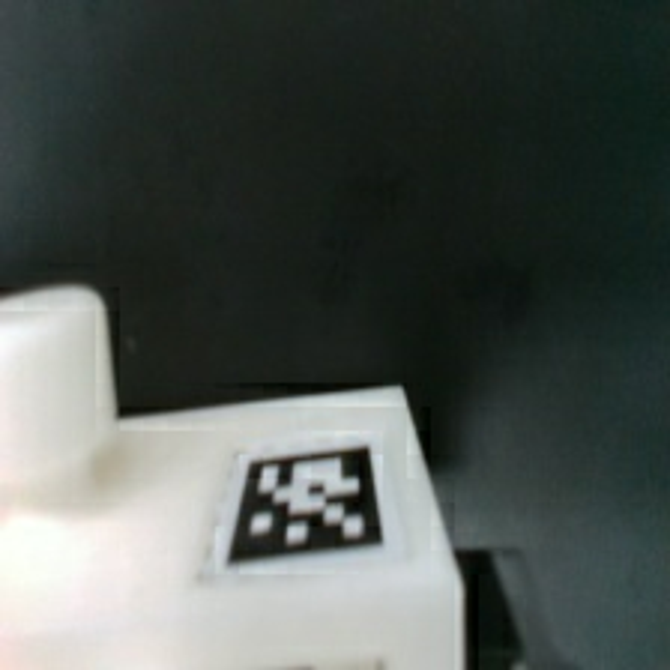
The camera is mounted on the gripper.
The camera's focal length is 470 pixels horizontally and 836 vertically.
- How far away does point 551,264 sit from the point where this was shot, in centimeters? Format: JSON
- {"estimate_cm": 9.0}
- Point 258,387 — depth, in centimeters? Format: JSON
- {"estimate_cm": 9.2}
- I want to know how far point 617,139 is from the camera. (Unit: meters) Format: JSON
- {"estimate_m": 0.086}
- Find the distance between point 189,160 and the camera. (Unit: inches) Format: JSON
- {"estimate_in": 3.3}
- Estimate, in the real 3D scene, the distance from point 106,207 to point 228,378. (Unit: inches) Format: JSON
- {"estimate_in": 1.1}
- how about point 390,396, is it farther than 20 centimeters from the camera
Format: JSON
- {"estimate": false}
